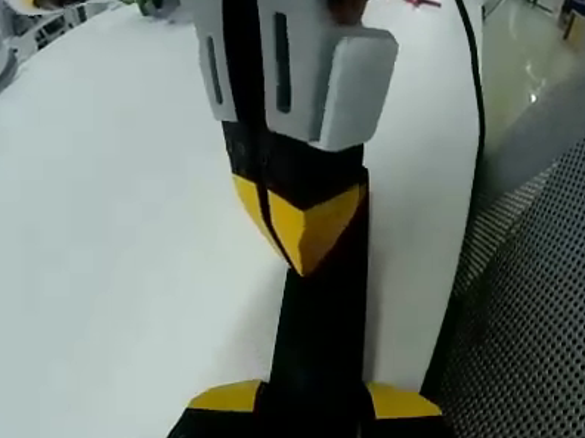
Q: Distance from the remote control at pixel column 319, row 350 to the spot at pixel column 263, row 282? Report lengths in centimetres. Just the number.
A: 4.7
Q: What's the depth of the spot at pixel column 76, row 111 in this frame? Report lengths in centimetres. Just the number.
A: 28.8
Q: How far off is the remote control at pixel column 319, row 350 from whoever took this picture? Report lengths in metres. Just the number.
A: 0.121
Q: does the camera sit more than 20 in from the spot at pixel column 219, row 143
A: no
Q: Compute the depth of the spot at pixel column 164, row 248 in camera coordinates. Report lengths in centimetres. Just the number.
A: 16.9
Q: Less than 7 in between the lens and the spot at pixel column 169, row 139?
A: no
